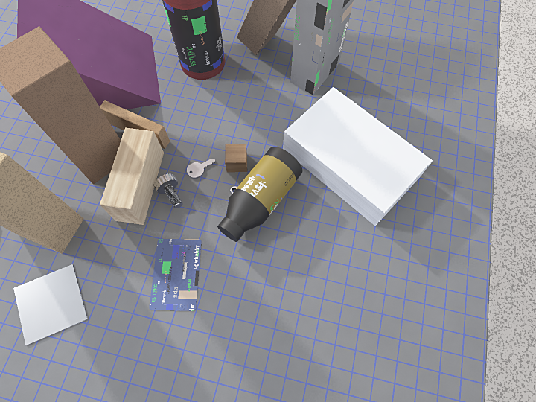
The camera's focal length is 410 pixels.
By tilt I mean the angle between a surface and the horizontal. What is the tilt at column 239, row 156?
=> about 0 degrees
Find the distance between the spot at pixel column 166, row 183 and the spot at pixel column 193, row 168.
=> about 4.7 cm
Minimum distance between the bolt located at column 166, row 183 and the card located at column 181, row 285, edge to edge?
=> about 3.8 cm
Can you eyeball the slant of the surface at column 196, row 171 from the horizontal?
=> about 1 degree
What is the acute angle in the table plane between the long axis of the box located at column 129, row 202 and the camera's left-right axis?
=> about 82 degrees
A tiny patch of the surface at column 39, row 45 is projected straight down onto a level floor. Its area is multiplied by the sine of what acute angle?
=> about 90 degrees
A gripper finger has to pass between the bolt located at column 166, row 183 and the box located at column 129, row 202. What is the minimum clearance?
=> about 0.4 cm
